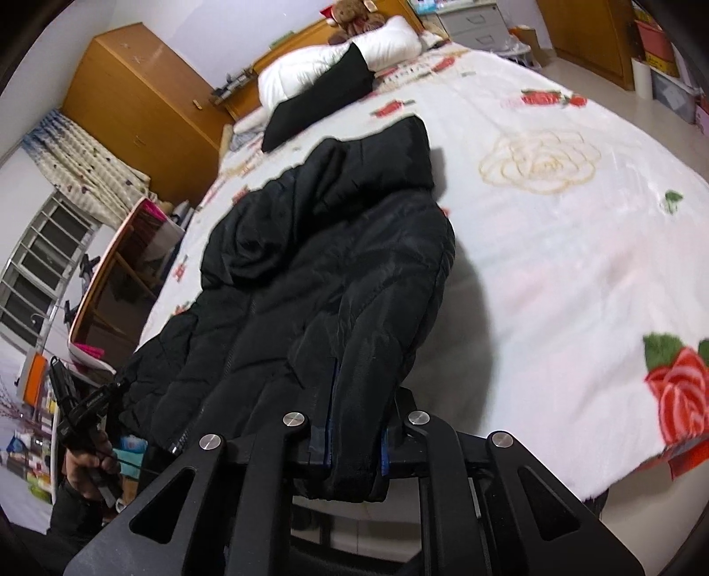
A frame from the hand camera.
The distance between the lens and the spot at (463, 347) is 17.6 centimetres.
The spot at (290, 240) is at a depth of 35.3 centimetres.
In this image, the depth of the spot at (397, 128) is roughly 34.4 centimetres.
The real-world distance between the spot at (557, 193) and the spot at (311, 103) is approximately 95.4 centimetres.
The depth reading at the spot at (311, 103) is 83.2 centimetres.
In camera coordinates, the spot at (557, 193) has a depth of 21.5 centimetres.
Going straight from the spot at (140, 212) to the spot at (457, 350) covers 147.1 centimetres.
